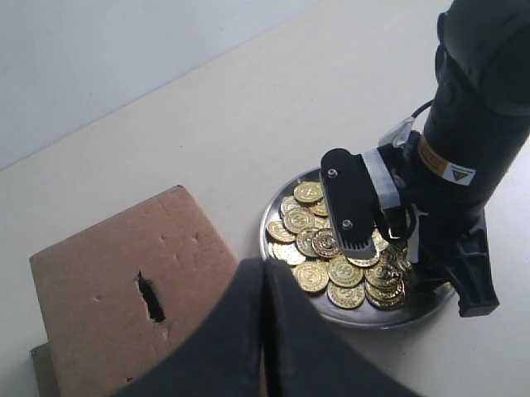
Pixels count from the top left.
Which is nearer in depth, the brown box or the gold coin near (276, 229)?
The brown box
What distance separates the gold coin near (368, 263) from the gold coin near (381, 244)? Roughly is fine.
3cm
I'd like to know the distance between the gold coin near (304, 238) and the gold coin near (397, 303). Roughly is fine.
11cm
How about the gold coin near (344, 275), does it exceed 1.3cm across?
Yes
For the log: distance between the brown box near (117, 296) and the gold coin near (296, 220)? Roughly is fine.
21cm
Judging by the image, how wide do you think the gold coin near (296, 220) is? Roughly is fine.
3cm
